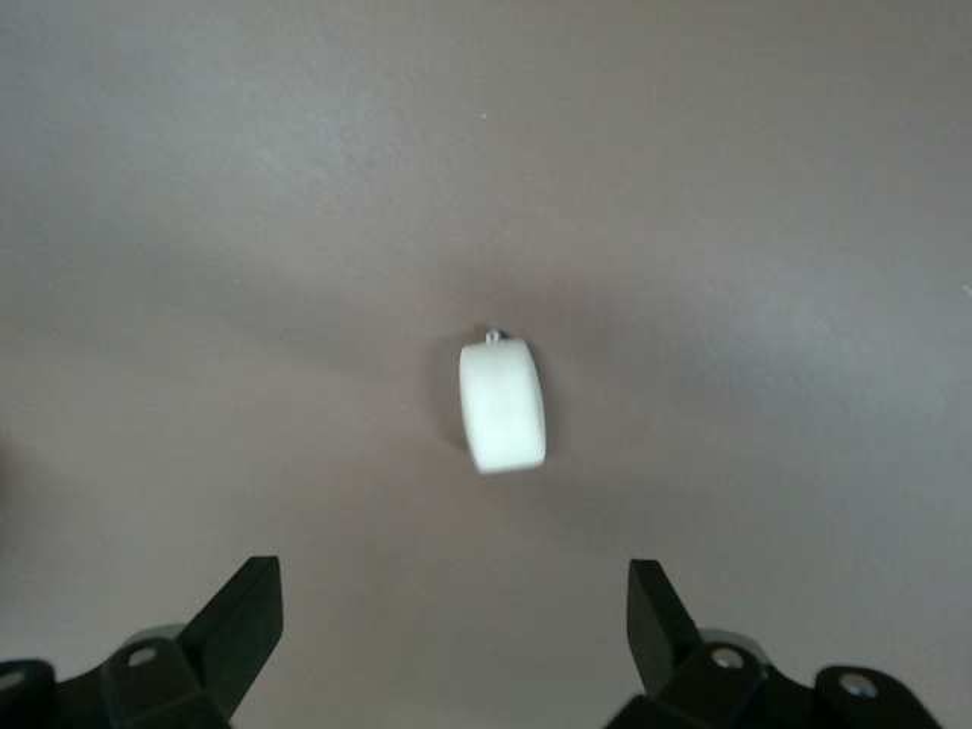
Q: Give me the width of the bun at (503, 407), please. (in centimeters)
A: 3.8 centimeters
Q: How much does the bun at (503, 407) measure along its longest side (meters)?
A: 0.071 meters
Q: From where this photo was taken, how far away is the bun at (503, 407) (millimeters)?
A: 269 millimeters
